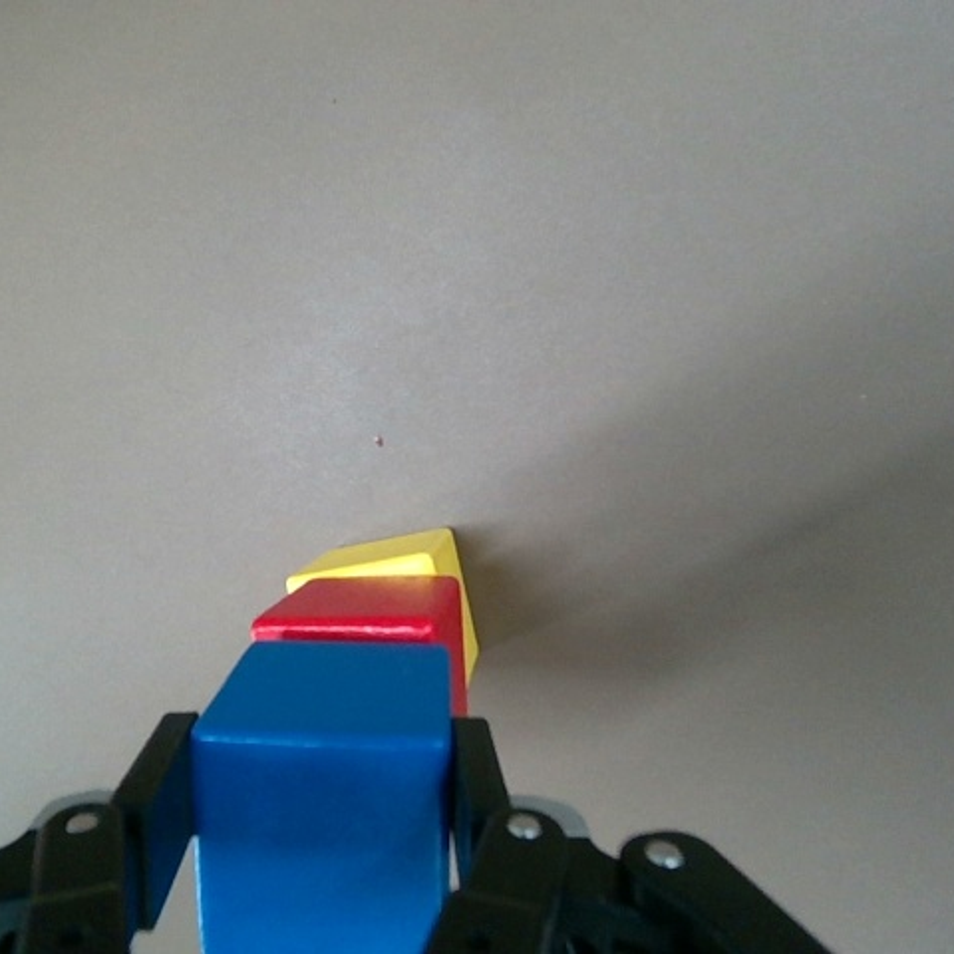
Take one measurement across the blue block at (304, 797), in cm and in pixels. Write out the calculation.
True size ~ 4.6 cm
Opposite edges: (195, 797), (444, 797)
Apparent size = 444 - 195 = 249 px
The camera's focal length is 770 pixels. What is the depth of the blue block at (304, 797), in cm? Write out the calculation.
Depth = focal length * true size / apparent size = 770 * 4.6 / 249 = 14.2 cm
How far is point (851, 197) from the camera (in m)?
0.243
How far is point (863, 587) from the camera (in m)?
0.254
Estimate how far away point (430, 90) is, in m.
0.269
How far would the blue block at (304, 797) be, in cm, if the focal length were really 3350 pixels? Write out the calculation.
Depth = focal length * true size / apparent size = 3350 * 4.6 / 249 = 61.9 cm
